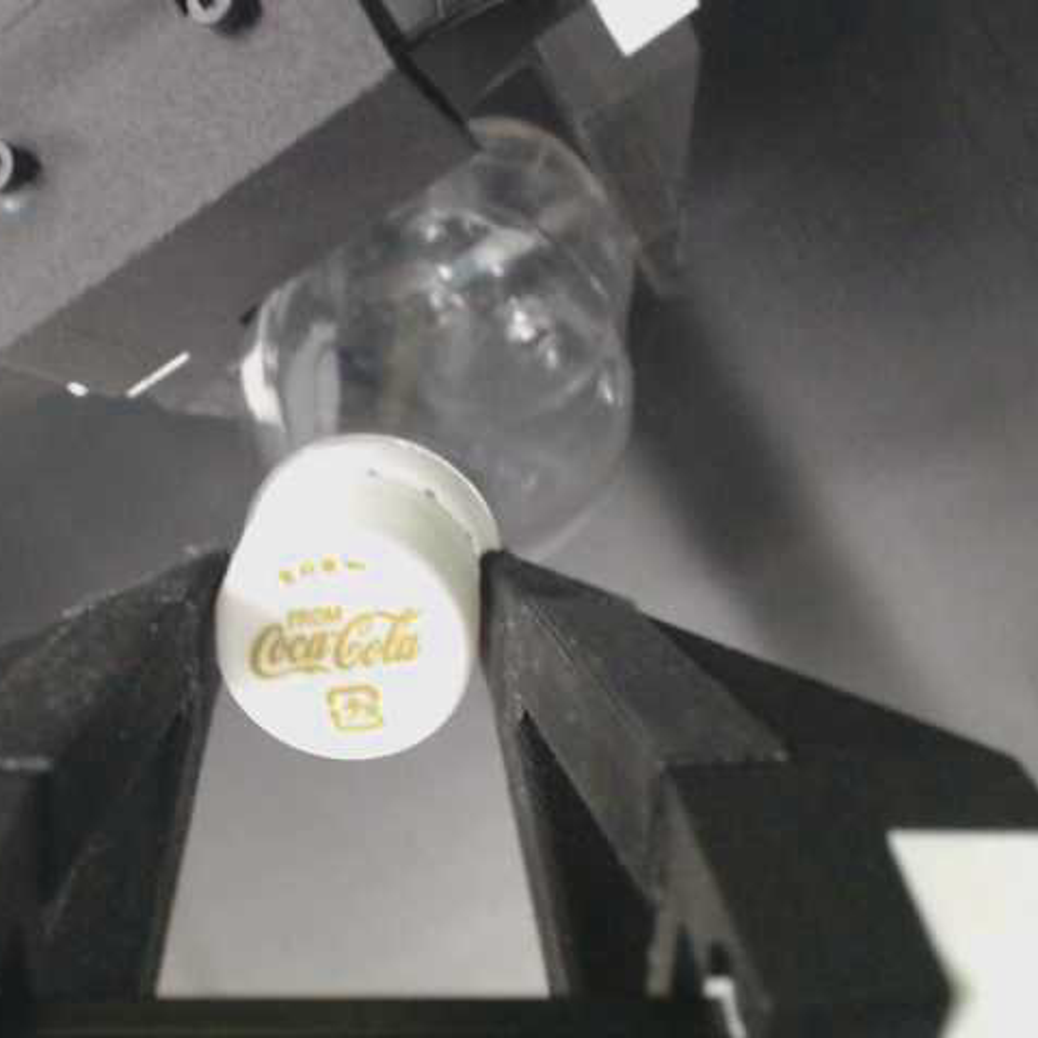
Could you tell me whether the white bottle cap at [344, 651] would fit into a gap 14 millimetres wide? no
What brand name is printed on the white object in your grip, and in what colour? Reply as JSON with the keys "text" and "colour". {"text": "Coca-Cola", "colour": "gold"}
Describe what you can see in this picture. Two black gripper fingers hold the white cap of a clear plastic bottle over a grey surface, with a grey piece of equipment with bolts at the upper left.
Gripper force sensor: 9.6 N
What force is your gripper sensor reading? 9.6 N
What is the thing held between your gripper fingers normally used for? Sealing a bottle
